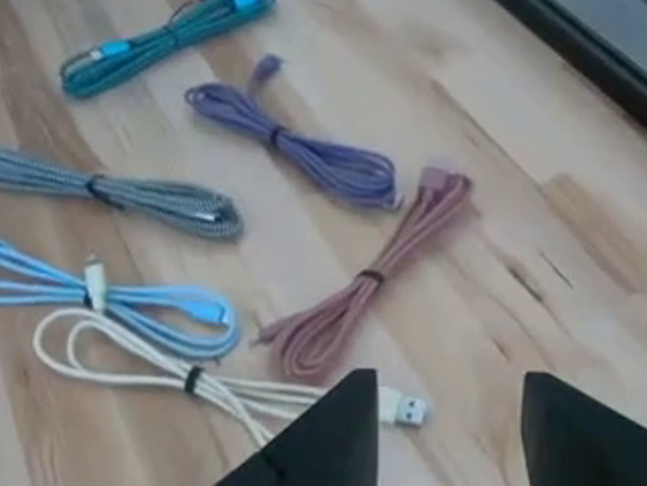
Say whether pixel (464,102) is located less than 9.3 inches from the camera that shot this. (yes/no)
No.
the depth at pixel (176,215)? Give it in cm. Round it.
Its depth is about 38 centimetres.
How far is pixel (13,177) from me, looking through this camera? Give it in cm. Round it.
Its depth is about 41 centimetres.
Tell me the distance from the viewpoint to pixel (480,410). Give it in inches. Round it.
Approximately 12 inches.
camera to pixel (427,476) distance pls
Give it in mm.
Depth: 288 millimetres.
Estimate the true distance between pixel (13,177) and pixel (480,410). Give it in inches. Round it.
About 12 inches apart.
